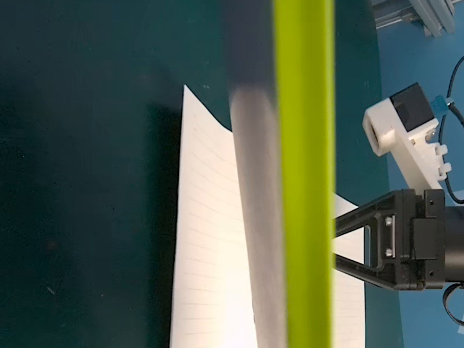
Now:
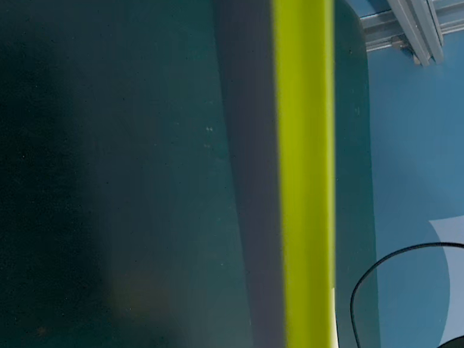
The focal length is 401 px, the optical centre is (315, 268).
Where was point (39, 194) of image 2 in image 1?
[46, 127]
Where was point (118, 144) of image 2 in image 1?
[117, 91]
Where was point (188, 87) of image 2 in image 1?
[183, 45]
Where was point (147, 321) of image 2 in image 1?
[149, 251]
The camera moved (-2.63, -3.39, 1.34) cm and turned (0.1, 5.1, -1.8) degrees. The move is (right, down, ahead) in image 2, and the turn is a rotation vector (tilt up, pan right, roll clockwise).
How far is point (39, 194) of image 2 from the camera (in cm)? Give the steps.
Same point in image 1: (46, 127)
Lens distortion: small, but non-square pixels can throw off triangulation
Depth by eye ≈ 14.2 cm
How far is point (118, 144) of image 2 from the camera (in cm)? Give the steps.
Same point in image 1: (117, 91)
Lens distortion: small, but non-square pixels can throw off triangulation
Depth by eye ≈ 17.3 cm
